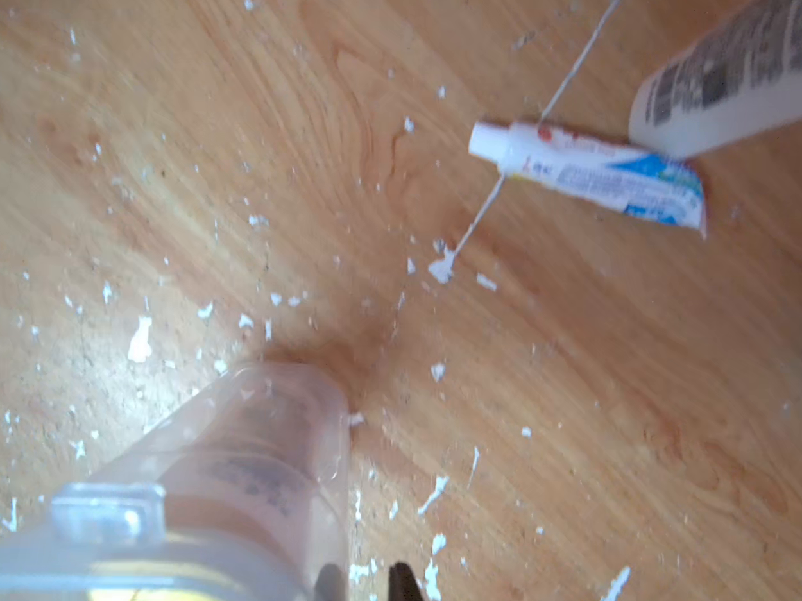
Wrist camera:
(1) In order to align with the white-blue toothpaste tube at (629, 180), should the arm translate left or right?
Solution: right
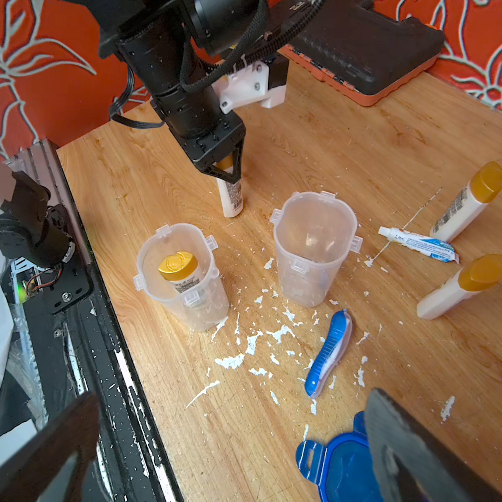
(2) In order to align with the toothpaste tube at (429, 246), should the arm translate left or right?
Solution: right
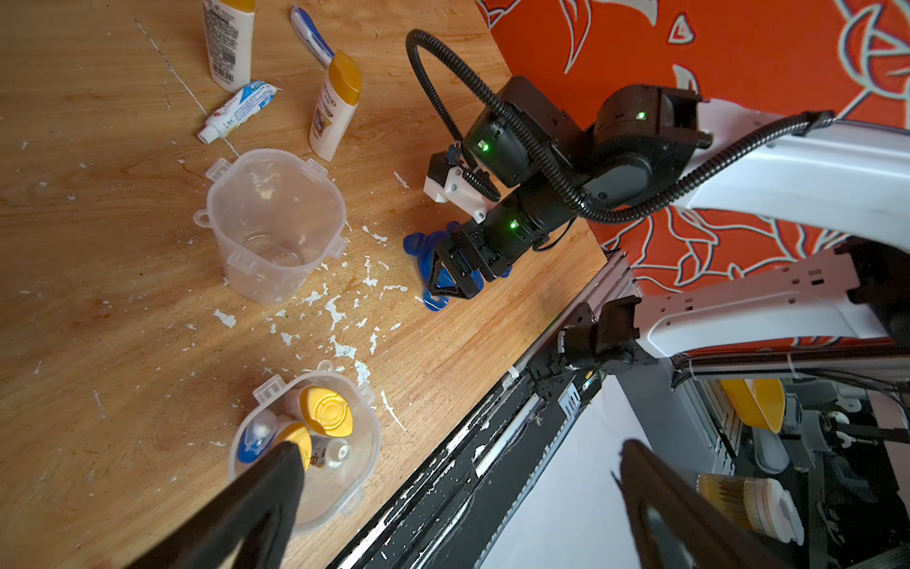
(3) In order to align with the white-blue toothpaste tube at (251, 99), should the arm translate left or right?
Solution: left
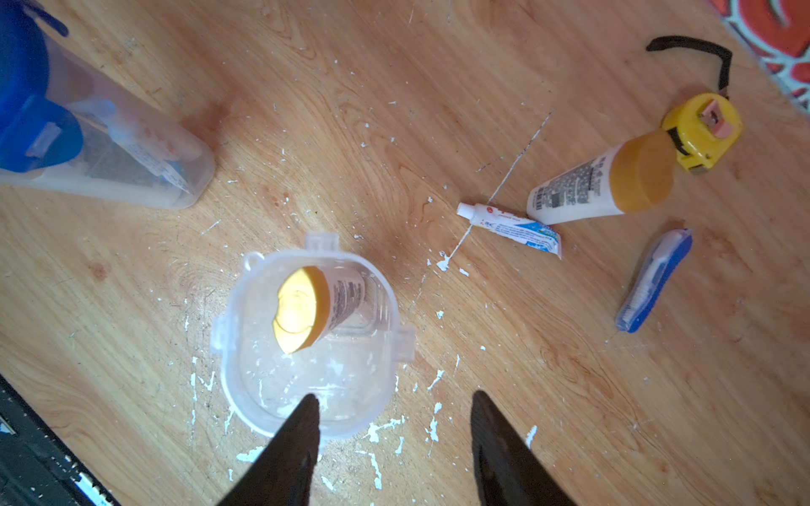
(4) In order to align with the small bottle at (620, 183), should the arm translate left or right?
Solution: right
